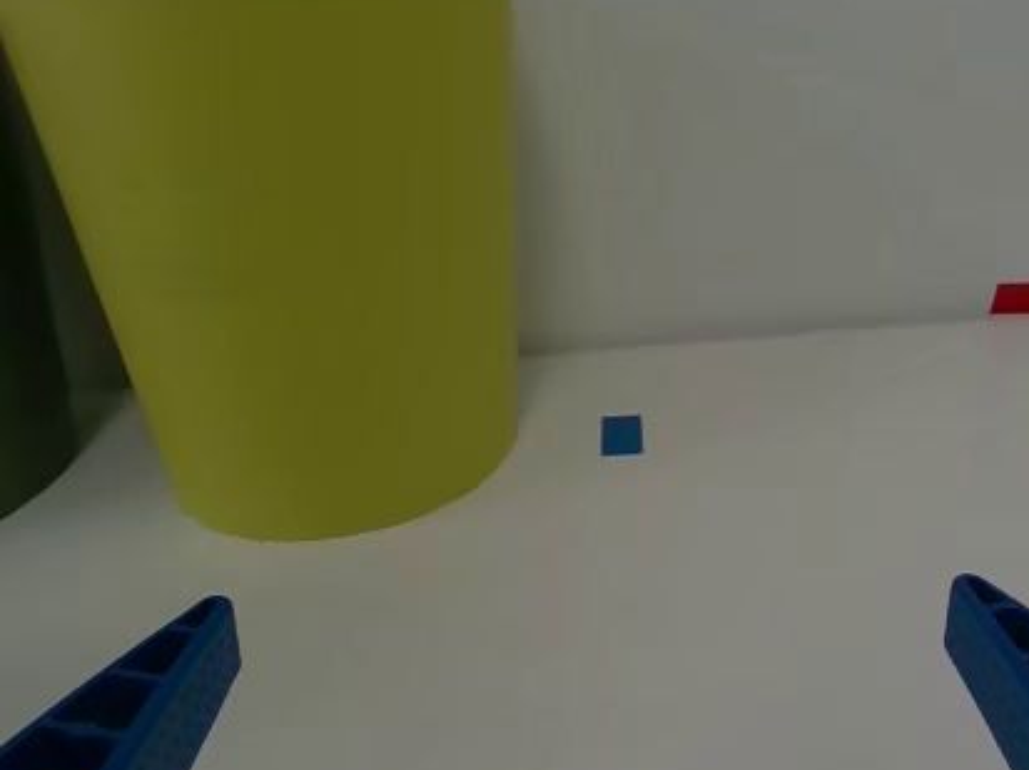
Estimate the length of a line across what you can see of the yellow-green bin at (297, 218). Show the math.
Real size ≈ 16.5 cm
Edge pixels: (83, 246), (513, 221)
Size in the image = √((513 − 83)² + (246 − 221)²) = 431 px
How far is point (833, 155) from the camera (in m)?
0.520
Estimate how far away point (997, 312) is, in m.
0.560
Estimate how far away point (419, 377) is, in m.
0.384
